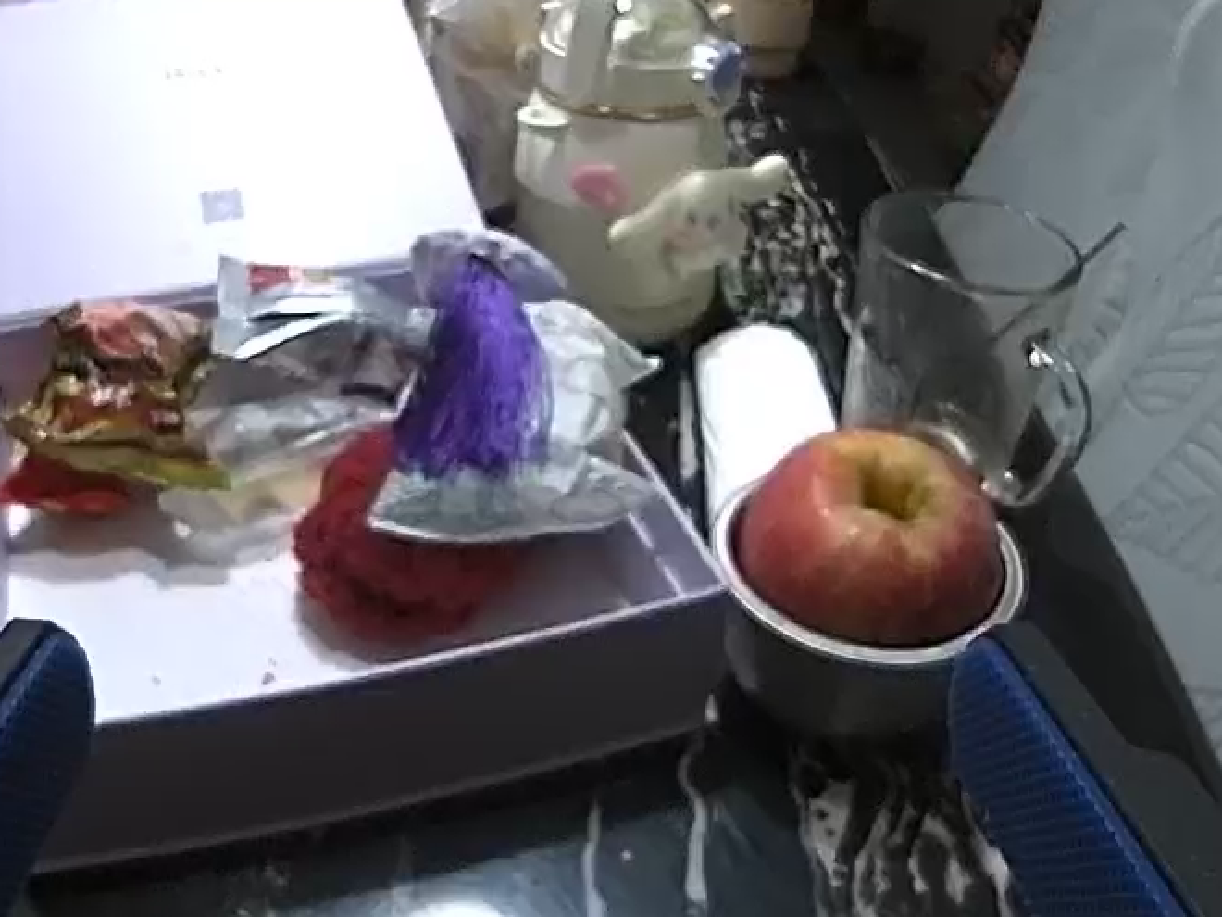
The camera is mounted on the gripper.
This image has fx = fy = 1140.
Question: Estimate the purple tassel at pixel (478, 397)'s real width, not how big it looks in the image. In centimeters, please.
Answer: 4.2 cm.

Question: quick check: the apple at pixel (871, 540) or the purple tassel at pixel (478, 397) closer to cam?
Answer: The apple.

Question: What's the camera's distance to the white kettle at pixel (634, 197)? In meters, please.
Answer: 0.484 m.

